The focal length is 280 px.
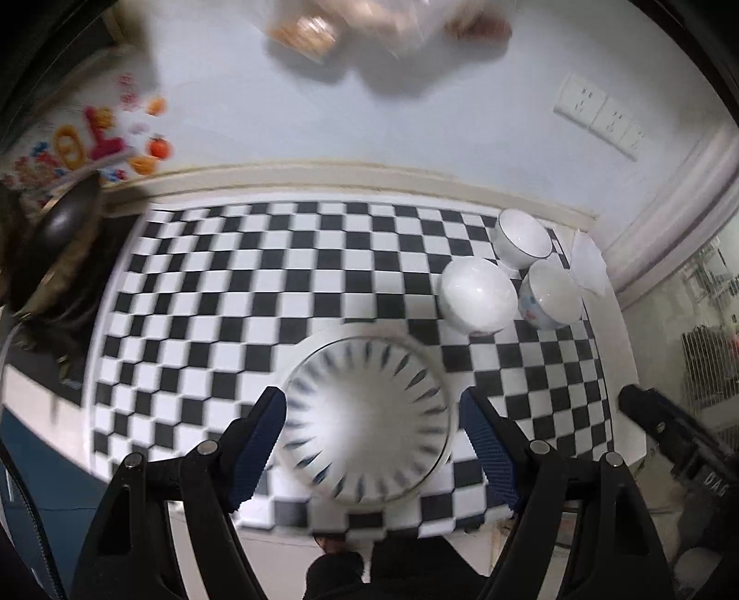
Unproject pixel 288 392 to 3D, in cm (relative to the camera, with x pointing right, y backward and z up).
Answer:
(-8.8, -28.5, -8.4)

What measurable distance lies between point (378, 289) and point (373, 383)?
0.143 metres

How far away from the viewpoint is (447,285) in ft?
1.197

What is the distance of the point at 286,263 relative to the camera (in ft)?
1.332

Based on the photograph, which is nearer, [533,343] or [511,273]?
[533,343]

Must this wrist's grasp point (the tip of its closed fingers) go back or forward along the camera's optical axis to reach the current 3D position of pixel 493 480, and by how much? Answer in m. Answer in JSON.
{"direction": "back", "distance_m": 0.054}

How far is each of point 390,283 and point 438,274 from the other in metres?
0.079

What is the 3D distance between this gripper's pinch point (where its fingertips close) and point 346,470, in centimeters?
19.2

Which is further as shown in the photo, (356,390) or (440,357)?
(440,357)

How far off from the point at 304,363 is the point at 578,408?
1.390 ft

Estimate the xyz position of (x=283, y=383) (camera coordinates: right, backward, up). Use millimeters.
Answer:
(-93, -287, -75)

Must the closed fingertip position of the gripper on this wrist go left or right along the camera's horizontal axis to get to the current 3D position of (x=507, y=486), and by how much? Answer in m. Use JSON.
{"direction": "right", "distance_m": 0.041}

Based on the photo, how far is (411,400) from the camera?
1.007ft

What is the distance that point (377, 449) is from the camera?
28.4 cm

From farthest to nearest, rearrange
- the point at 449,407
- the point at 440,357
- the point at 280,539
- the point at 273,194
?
the point at 280,539
the point at 273,194
the point at 440,357
the point at 449,407

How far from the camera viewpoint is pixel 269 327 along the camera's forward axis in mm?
358

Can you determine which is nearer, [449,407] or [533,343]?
[449,407]

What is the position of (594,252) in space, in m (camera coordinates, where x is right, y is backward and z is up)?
(0.524, -0.501, 0.143)

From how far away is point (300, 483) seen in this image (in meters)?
0.243

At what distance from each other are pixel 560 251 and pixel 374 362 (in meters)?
0.481

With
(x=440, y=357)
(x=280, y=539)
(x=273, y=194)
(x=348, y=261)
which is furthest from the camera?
(x=280, y=539)

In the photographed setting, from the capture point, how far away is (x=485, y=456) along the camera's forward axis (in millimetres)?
86

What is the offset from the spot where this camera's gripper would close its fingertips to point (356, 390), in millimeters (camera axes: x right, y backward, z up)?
(-17, -185, -53)

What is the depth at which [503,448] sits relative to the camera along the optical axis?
74 millimetres

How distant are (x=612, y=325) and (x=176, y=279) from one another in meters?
0.824

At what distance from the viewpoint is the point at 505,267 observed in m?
0.456

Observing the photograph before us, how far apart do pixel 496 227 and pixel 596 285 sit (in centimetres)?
27.6
